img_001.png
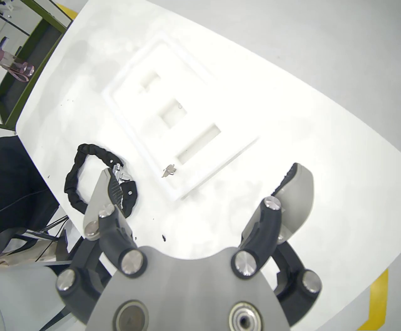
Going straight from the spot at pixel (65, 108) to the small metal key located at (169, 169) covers 396 millimetres.
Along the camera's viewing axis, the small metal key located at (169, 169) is 286 millimetres out.
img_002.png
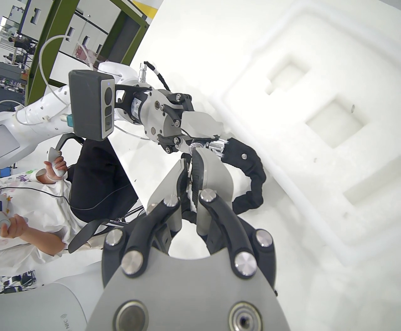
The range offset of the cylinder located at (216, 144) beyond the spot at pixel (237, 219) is 104 millimetres.
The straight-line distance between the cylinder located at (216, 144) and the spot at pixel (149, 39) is 443 millimetres.
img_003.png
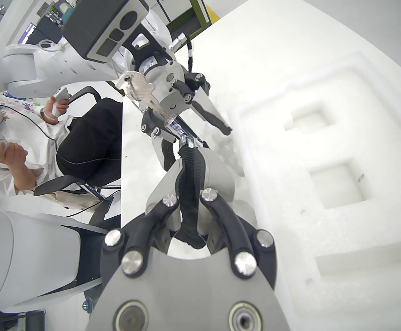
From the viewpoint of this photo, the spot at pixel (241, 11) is 389 millimetres away.
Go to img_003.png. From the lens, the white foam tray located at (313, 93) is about 205 millimetres away.
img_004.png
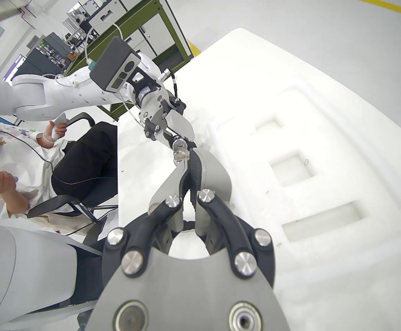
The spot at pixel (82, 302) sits 493 millimetres from the camera.
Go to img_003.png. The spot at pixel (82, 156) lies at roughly 583 millimetres from the camera.
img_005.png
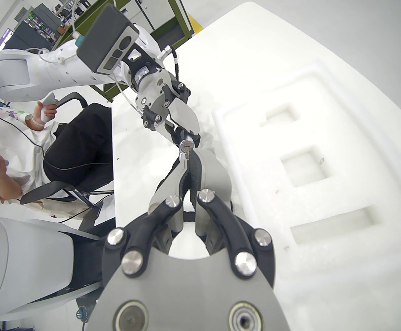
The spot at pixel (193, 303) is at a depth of 47 millimetres.
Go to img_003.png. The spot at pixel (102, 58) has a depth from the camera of 131 millimetres.
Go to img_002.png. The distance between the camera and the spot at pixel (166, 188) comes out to 98 millimetres.
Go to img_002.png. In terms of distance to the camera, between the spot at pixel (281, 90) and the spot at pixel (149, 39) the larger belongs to the spot at pixel (149, 39).
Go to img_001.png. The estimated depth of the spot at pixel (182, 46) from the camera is 326 millimetres.
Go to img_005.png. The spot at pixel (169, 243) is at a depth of 84 millimetres.
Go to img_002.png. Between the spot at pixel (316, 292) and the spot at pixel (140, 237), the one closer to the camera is the spot at pixel (140, 237).
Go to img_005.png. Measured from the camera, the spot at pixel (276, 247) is 188 millimetres away.
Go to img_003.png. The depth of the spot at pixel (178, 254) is 266 millimetres.
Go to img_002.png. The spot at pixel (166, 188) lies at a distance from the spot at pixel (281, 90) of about 219 millimetres.
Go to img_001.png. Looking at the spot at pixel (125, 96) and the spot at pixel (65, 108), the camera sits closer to the spot at pixel (125, 96).
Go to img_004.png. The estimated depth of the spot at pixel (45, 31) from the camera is 3466 millimetres.
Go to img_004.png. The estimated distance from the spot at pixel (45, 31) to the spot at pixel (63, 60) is 847 millimetres.
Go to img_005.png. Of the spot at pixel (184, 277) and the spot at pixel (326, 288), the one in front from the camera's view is the spot at pixel (184, 277).
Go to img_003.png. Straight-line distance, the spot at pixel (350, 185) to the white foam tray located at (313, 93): 135 millimetres.
